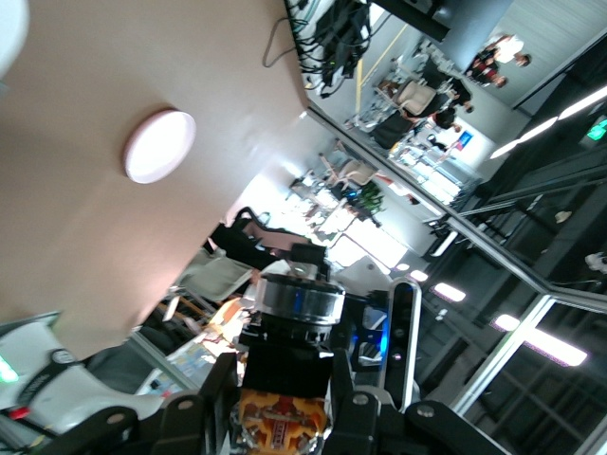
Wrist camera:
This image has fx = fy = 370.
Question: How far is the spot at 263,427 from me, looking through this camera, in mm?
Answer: 129 mm.

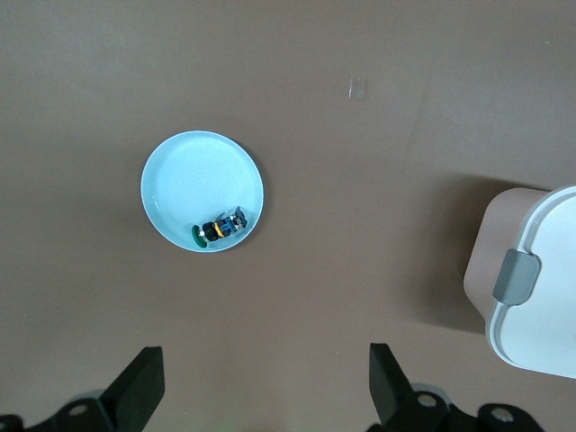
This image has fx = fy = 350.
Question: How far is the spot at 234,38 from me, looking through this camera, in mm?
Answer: 484 mm.

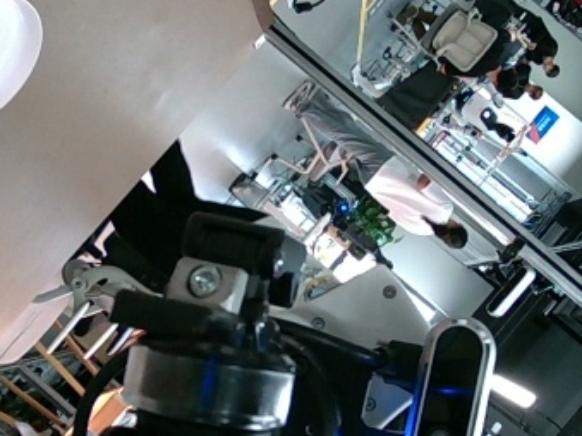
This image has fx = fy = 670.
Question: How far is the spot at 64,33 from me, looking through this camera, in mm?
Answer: 867 mm.

